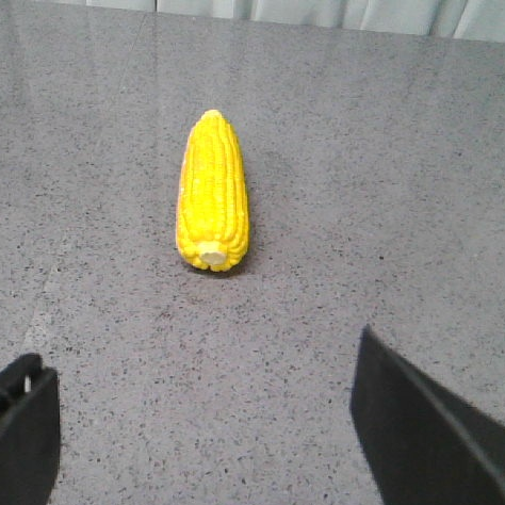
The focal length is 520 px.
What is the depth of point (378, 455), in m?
0.103
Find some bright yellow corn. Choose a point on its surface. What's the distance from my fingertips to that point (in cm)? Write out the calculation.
Where the fingertips would meet: pixel (206, 387), depth ≈ 11.7 cm
Bright yellow corn: pixel (211, 233), depth ≈ 34.4 cm
Ahead = object depth - fingertip depth = 34.4 - 11.7 = 22.7 cm
Right of the fingertips ≈ 0.9 cm
Down from the fingertips ≈ -3.8 cm
Total distance = sqrt(ahead^2 + right^2 + down^2) = sqrt(22.7^2 + 0.9^2 + (-3.8)^2) = 23.0 cm
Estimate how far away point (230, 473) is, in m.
0.274
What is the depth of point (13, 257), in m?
0.371
